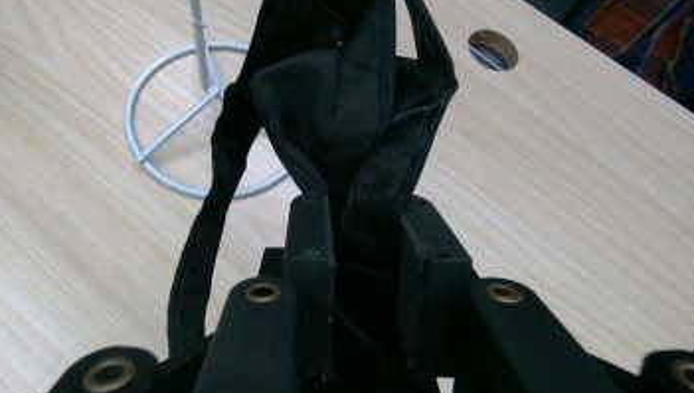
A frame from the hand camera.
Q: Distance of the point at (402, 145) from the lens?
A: ~3.5 inches.
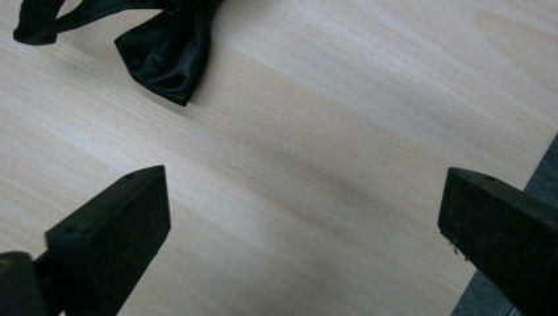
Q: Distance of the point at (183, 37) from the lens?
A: ~5.2 inches.
